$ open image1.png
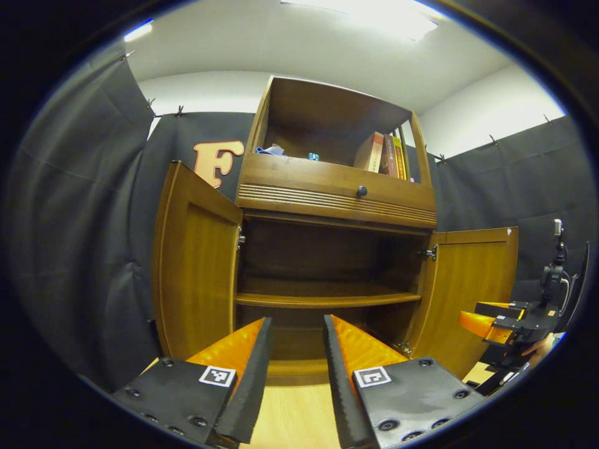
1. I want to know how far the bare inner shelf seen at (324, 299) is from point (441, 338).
It's about 39.5 centimeters.
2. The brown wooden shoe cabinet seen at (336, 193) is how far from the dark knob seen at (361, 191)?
Approximately 6.1 centimeters.
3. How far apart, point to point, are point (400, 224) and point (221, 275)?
Looks like 45.5 centimeters.
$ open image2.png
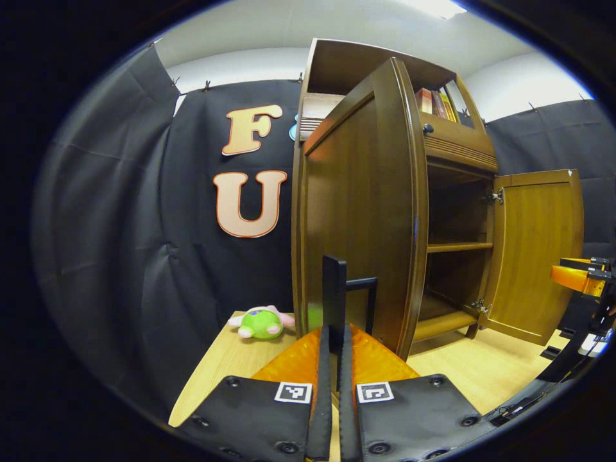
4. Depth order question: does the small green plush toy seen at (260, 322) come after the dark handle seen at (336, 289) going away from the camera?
Yes.
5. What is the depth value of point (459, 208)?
Around 58.7 centimeters.
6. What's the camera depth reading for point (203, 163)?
84.1 centimeters from the camera.
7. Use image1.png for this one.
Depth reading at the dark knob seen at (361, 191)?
Roughly 45.7 centimeters from the viewpoint.
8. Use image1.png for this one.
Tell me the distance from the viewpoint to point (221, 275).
Depth: 35.1 centimeters.
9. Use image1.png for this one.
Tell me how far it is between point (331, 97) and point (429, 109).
It's about 173.7 centimeters.
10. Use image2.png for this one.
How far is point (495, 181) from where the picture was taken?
The depth is 40.3 centimeters.
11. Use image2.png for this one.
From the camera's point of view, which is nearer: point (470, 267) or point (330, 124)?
Point (330, 124) is nearer.
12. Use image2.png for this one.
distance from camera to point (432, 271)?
Close to 74.9 centimeters.
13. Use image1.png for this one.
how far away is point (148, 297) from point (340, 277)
Estimated: 98.9 centimeters.
